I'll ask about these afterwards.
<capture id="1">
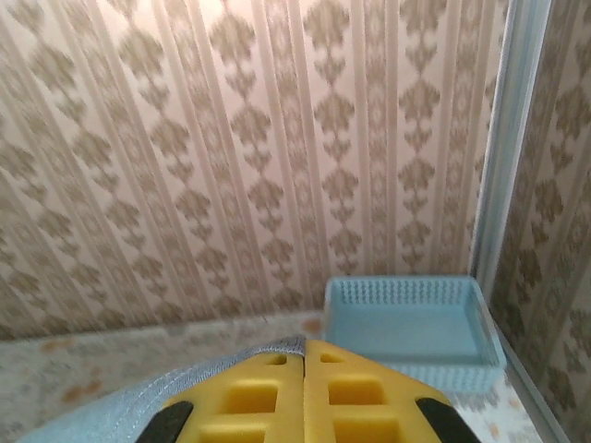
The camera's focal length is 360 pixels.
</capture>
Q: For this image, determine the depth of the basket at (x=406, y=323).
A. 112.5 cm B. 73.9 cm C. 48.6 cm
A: B.
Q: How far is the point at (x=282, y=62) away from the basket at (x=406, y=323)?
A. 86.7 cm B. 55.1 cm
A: B.
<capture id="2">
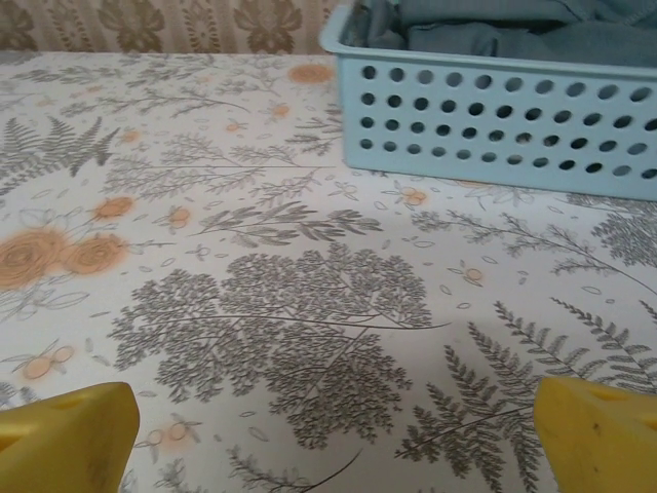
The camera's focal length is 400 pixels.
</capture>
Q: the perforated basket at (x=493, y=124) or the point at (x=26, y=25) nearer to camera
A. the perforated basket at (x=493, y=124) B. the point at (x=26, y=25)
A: A.
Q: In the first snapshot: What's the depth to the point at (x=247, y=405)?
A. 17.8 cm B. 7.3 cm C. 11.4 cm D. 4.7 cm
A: B.
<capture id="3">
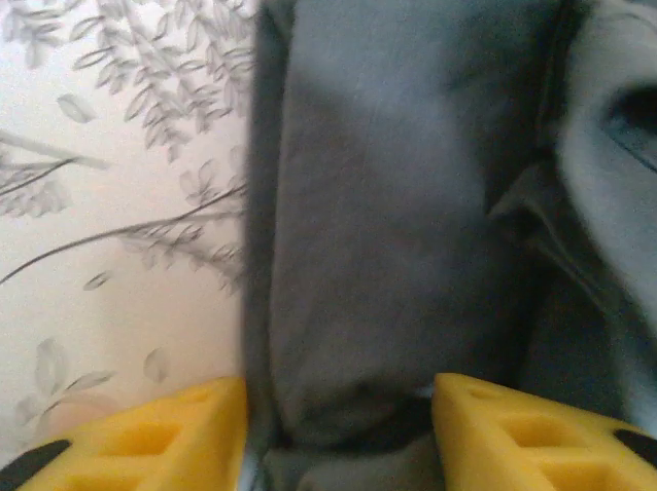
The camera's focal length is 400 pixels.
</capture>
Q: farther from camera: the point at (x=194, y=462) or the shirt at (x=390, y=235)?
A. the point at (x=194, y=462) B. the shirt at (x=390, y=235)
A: B.
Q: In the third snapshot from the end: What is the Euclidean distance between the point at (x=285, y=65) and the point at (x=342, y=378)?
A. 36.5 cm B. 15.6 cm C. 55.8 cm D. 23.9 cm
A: C.
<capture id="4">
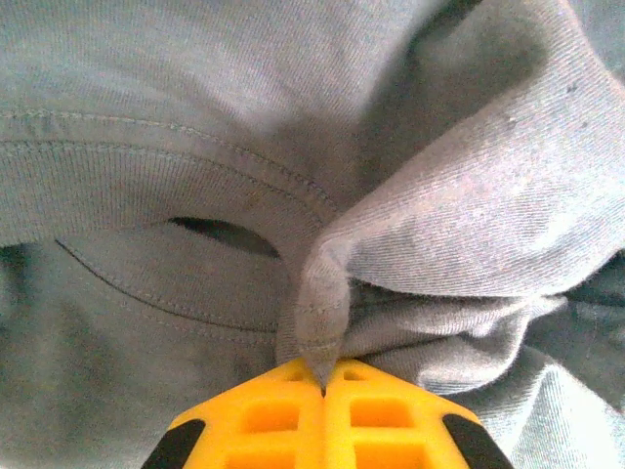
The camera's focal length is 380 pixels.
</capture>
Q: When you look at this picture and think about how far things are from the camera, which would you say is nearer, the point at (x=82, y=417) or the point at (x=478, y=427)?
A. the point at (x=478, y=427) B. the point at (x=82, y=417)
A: A.
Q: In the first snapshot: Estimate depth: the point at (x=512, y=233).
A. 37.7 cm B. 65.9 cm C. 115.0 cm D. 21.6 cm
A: B.
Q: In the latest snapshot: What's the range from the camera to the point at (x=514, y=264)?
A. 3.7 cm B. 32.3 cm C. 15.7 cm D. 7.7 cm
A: D.
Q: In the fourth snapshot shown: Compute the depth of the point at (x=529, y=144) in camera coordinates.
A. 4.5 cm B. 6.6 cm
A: B.
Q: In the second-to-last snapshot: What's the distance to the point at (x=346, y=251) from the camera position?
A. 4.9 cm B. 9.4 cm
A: B.
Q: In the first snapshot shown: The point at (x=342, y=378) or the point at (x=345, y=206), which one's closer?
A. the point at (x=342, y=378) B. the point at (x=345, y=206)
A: A.
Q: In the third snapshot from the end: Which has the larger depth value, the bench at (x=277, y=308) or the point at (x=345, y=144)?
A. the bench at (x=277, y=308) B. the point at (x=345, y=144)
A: B.
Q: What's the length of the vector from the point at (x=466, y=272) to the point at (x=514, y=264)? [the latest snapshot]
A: 1.0 cm
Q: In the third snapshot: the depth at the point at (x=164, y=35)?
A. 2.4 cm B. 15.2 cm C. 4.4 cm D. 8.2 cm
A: D.
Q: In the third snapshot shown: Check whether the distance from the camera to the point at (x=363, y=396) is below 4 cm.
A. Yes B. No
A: B.
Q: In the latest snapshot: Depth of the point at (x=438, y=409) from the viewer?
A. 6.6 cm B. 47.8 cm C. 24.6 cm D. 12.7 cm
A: A.
